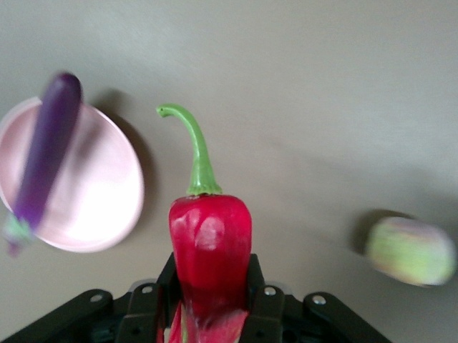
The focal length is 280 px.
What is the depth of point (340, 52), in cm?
29.7
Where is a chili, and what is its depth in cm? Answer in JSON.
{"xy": [209, 253], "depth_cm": 12.4}
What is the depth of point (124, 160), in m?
0.341
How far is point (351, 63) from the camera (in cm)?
29.8
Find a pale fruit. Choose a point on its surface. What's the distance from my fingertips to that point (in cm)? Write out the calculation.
Where the fingertips would meet: at (213, 279), depth ≈ 16.4 cm
Pale fruit: at (409, 251), depth ≈ 28.0 cm
Ahead = object depth − fingertip depth = 28.0 − 16.4 = 11.6 cm
Right of the fingertips ≈ 19.2 cm
Down from the fingertips ≈ 1.7 cm
Distance = √(ahead² + right² + down²) = √(11.6² + 19.2² + 1.7²) = 22.5 cm
